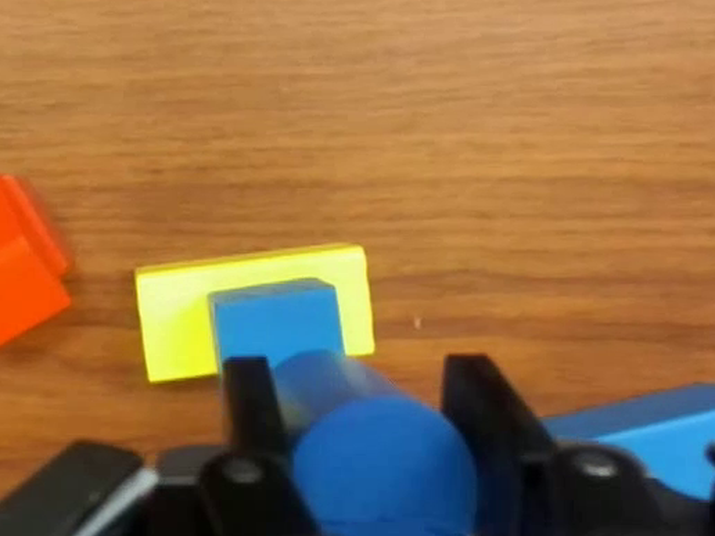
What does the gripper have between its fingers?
A blue cylinder

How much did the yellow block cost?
I can't tell its price from a photo.

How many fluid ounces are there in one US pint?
16 fluid ounces

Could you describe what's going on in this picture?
A black gripper reaches in from the bottom edge over a brown wood-grain surface scattered with brightly coloured blocks. A blue cylinder is between its fingers, near a blue block and a yellow rectangular one. Parts of a reddish-orange object and another blue block show at the left and right edges.

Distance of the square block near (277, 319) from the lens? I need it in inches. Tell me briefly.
About 9.6 in from the camera.

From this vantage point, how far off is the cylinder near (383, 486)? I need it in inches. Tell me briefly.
6.0 in, roughly.

